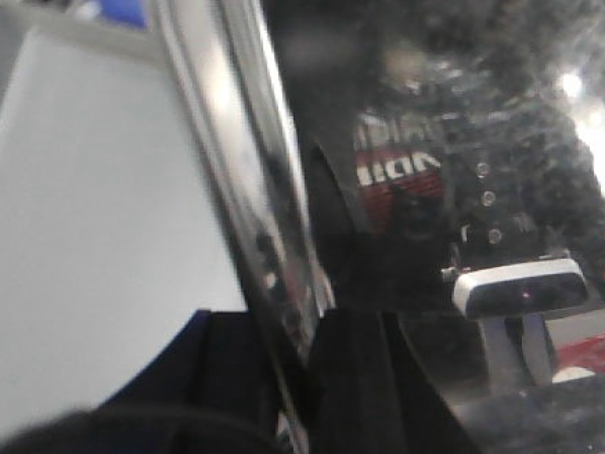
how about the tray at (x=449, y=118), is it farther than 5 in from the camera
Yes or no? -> yes
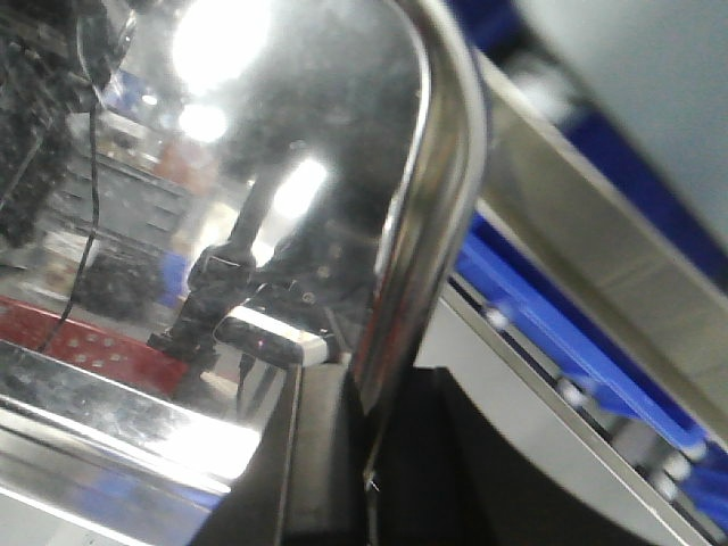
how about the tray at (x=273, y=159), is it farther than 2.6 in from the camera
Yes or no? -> yes
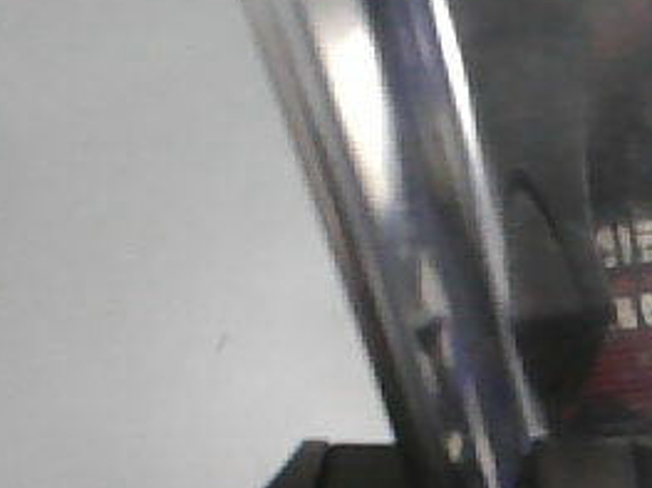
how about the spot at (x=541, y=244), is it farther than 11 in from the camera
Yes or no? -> no
